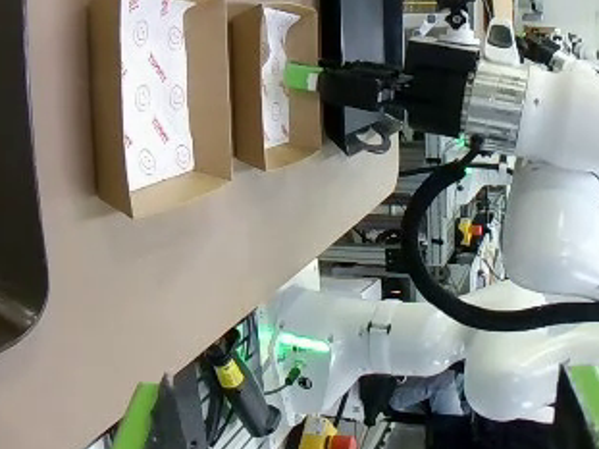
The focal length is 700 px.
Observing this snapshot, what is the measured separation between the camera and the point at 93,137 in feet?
1.384

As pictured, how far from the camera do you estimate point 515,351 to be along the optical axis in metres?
0.863

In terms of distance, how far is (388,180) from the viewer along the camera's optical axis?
1.051m

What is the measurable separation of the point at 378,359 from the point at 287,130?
44.2 cm

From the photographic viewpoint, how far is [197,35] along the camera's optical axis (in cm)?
50.6

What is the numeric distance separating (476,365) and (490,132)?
397mm

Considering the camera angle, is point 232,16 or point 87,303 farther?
point 232,16

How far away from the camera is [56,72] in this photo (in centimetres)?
38.4

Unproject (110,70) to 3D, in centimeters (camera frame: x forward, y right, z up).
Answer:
(40.7, -11.6, 9.1)

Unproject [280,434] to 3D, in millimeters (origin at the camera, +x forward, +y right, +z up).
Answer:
(1064, -35, -329)

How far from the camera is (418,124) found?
626 mm

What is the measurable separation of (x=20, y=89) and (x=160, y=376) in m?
0.251

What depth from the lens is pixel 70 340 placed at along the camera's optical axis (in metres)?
0.409

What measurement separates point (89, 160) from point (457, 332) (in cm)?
67.4

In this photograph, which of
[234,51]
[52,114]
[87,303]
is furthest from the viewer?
[234,51]

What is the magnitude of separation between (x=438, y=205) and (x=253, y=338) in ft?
4.988

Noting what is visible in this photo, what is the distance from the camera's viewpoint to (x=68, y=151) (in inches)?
15.77

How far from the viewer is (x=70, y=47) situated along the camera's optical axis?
39.2cm

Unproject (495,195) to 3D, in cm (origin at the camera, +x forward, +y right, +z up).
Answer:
(296.6, 85.6, 12.1)

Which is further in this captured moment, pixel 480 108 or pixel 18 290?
pixel 480 108

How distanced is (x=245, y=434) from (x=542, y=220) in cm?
54.3

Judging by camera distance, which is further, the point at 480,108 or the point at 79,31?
the point at 480,108

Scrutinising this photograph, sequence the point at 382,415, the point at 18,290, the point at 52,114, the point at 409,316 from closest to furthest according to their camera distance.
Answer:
the point at 18,290, the point at 52,114, the point at 409,316, the point at 382,415
